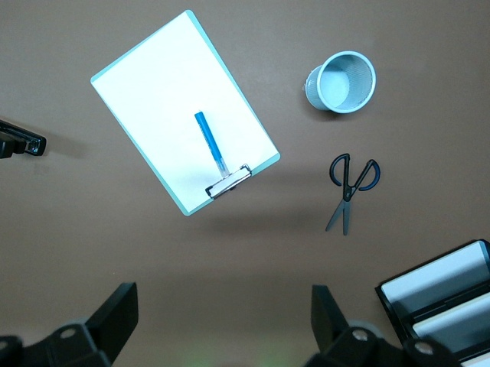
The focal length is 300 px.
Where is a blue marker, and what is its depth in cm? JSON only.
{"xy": [210, 143], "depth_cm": 54.4}
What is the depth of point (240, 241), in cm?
60.2
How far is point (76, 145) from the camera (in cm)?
55.9
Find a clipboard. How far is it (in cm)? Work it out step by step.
Location: (184, 106)
Endpoints: (139, 44), (235, 188)
Span in pixels = √((235 − 139)² + (188 − 44)²) = 173 px
Physical span ≈ 31.2 cm
Distance from the camera = focal length × physical span / span in pixels = 300 × 31.2 / 173 = 54.1 cm
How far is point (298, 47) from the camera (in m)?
0.525
